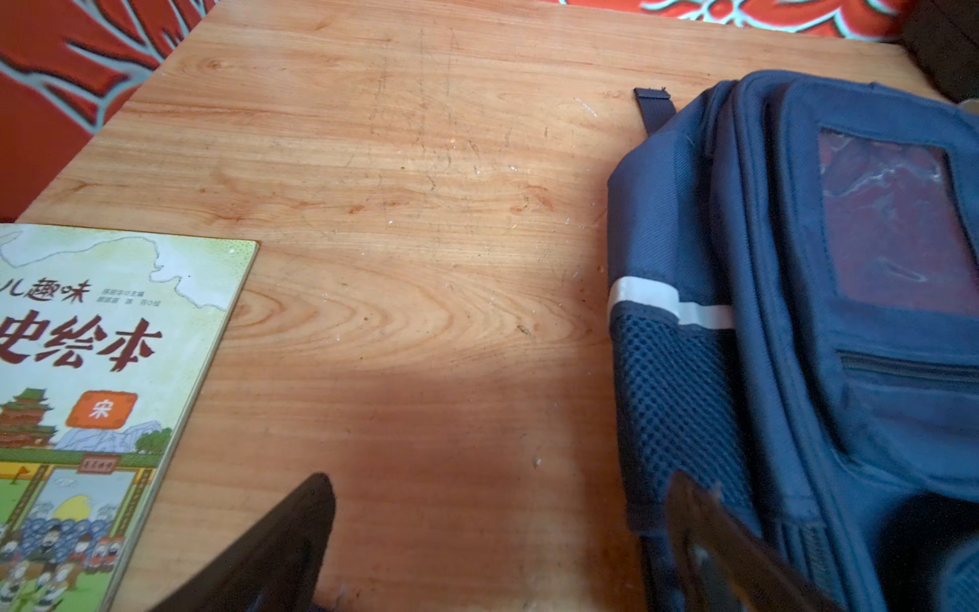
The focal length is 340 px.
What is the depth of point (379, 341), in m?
0.169
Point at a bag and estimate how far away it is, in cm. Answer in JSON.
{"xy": [793, 198], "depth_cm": 14.6}
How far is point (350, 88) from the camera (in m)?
0.261
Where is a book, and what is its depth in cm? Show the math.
Position in the image: (117, 304)
Edge pixels: (128, 231), (128, 557)
Apparent size = 557 - 231 = 326 px
Real size ≈ 15.1 cm
Depth = focal length * real size / apparent size = 340 * 15.1 / 326 = 15.7 cm
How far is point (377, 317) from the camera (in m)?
0.175
